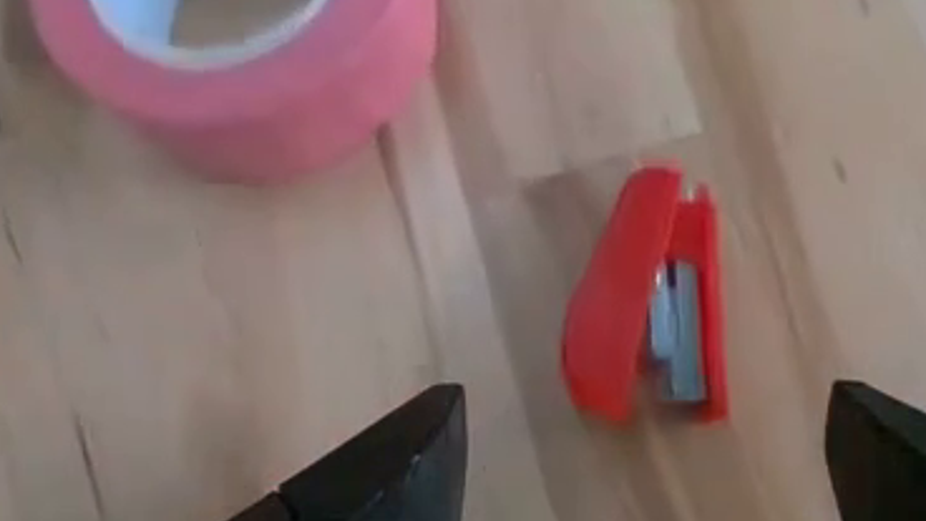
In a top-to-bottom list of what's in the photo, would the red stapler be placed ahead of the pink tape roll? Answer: no
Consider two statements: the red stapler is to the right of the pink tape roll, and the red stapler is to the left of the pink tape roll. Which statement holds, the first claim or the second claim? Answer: the first claim
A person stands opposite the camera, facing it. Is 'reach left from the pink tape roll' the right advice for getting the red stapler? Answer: yes
